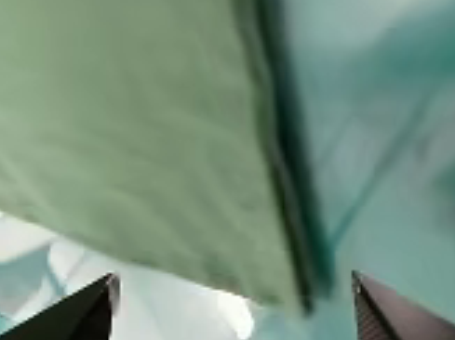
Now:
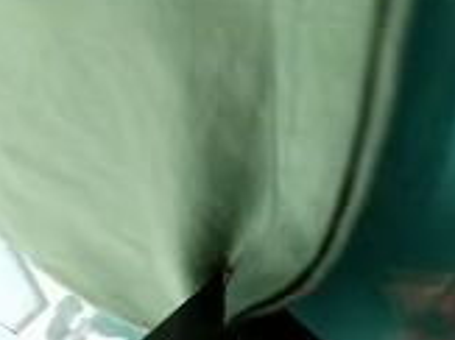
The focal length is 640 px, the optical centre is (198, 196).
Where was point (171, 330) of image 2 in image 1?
on the gripper
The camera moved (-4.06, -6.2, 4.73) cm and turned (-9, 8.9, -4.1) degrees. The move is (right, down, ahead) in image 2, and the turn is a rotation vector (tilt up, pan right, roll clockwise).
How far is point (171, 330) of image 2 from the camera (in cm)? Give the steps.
In image 1: it moves with the camera, so can't triangulate
Depth ~ 13.0 cm
